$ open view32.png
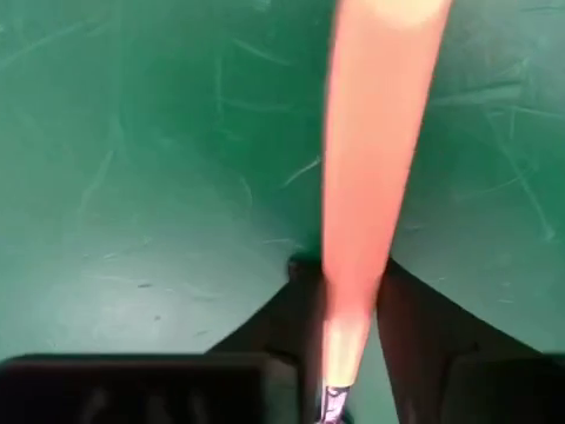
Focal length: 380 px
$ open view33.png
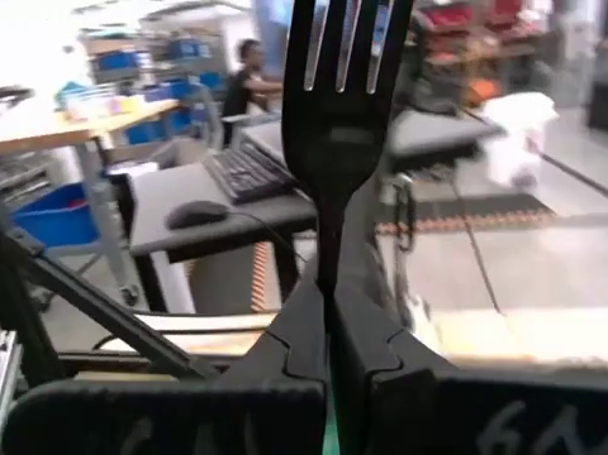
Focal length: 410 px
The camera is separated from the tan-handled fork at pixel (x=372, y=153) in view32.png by 7.7 cm.
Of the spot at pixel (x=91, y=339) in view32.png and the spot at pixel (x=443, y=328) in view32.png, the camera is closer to the spot at pixel (x=443, y=328) in view32.png.
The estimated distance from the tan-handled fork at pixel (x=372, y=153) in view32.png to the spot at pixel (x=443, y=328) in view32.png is 3.6 cm.
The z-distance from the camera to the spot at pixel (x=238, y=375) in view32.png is 3.5 cm.
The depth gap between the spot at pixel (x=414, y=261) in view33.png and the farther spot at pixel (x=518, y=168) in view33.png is 81.3 cm.
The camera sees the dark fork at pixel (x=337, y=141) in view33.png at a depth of 10.4 cm.
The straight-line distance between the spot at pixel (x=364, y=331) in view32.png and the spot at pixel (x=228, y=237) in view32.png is 4.5 cm.
